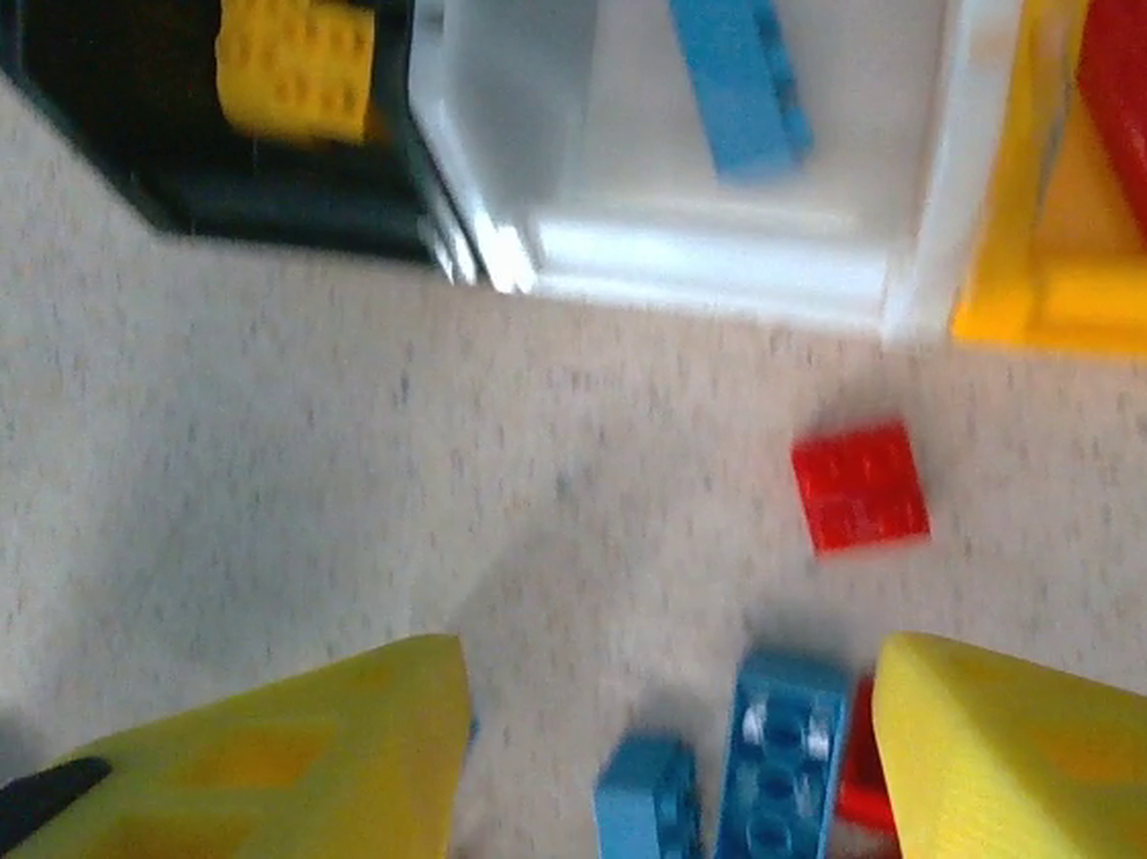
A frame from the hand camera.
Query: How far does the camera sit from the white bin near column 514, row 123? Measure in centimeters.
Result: Somewhere near 19.9 centimeters.
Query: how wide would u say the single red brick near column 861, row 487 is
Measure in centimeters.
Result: Best guess: 3.2 centimeters.
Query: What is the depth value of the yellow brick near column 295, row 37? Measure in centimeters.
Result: Maybe 22.1 centimeters.
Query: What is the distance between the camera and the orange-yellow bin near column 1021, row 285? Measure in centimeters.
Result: Estimated at 17.1 centimeters.
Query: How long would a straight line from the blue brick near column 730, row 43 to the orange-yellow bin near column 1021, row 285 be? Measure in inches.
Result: My estimate is 3.6 inches.
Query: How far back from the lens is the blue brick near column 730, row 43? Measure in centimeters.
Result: It's 19.8 centimeters away.
